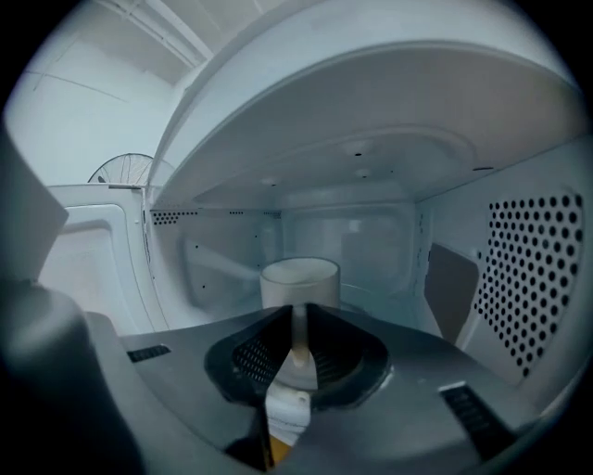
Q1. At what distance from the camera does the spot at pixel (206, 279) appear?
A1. 0.183 metres from the camera.

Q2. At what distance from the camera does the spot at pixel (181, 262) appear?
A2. 0.150 metres from the camera.

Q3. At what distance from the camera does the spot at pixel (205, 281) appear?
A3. 0.182 metres from the camera.

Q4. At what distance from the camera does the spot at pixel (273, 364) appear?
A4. 0.078 metres from the camera.

